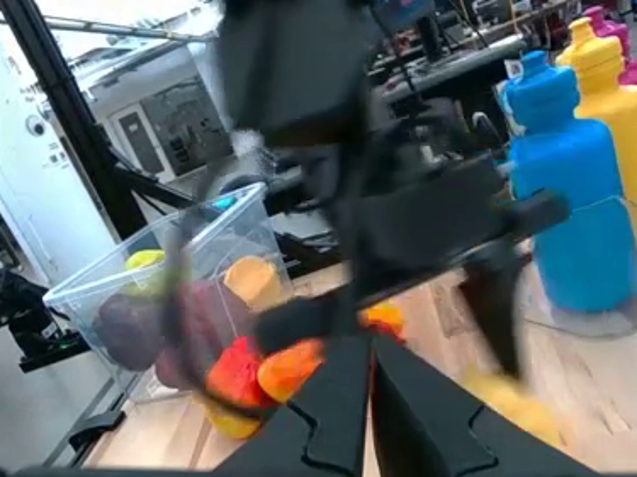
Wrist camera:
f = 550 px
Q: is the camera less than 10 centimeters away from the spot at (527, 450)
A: Yes
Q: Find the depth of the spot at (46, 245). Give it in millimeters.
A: ~4021 millimeters
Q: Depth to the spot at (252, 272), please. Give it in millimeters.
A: ~598 millimeters
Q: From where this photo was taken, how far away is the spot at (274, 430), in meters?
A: ~0.066 meters
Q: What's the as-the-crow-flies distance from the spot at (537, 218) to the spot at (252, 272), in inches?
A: ~14.5 inches
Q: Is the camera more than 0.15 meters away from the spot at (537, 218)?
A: Yes
